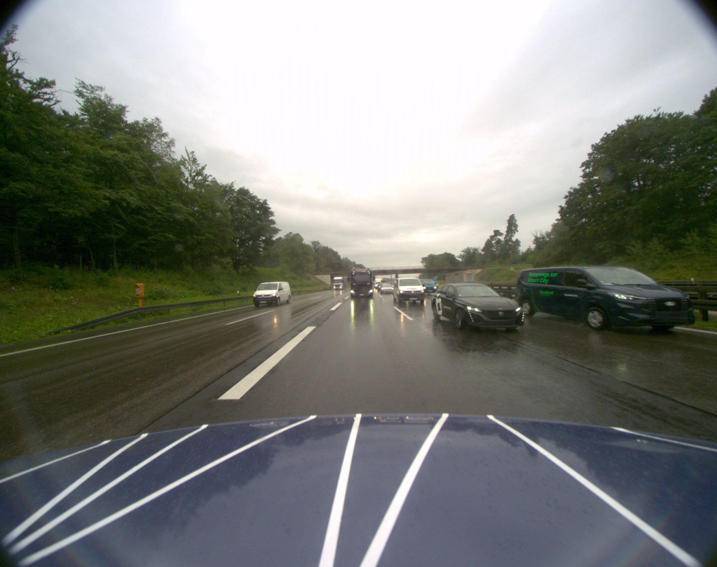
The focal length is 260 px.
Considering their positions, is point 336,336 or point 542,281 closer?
point 336,336

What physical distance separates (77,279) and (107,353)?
1255 centimetres

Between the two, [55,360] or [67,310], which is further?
[67,310]

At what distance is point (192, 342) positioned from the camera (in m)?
7.88

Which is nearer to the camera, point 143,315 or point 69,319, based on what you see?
point 69,319

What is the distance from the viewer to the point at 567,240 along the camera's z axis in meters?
61.2

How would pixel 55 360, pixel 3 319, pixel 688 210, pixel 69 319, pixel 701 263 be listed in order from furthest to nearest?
1. pixel 688 210
2. pixel 701 263
3. pixel 69 319
4. pixel 3 319
5. pixel 55 360

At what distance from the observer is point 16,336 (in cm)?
923

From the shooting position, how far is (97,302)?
14782 mm

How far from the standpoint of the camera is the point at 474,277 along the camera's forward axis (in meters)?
61.0

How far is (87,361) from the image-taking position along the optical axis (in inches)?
248

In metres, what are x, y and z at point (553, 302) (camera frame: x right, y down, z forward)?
(6.85, 0.68, 8.97)

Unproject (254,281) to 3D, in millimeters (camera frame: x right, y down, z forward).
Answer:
(-15779, -206, 38996)

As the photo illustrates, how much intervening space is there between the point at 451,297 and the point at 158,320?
15.6m

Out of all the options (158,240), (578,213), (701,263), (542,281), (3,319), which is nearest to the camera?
(542,281)

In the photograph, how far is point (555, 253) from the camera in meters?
61.7

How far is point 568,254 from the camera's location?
200ft

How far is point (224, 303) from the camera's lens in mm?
23371

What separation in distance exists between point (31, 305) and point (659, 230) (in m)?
68.9

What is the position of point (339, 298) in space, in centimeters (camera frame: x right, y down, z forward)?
(-217, 168, 2903)

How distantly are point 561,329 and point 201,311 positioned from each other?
20524 mm

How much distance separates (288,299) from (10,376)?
1751 centimetres

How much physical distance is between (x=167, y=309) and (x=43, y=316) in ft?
15.5
